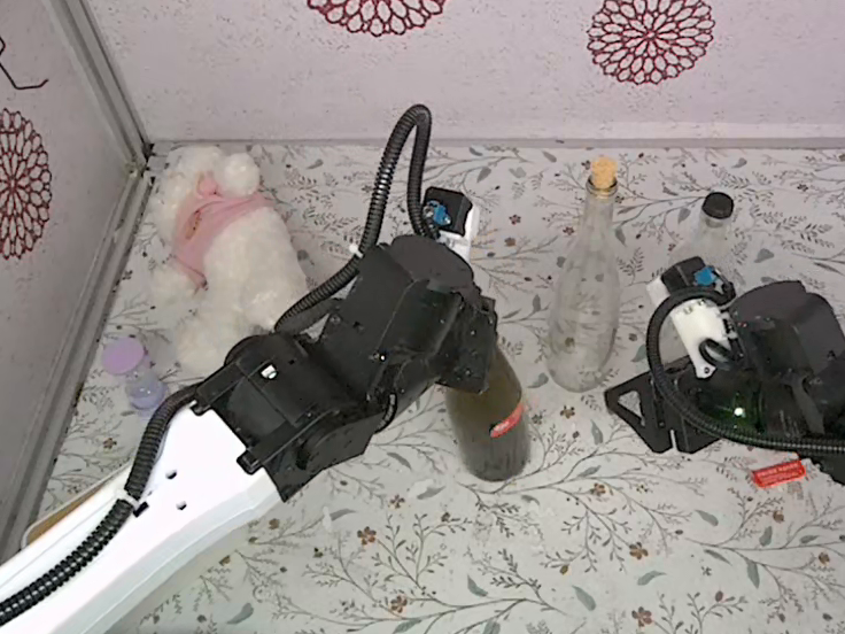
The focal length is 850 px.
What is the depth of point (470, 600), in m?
0.845
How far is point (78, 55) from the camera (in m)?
1.110
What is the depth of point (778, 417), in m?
0.621
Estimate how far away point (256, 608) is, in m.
0.840
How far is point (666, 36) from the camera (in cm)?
115.2
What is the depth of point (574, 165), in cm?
122.8
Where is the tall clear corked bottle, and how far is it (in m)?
(575, 357), 1.022 m
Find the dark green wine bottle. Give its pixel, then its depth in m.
(490, 428), 0.808 m
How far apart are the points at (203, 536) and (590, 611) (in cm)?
49.2
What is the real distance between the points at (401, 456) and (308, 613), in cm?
18.2
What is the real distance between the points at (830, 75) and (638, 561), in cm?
72.2
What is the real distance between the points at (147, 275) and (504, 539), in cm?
55.5
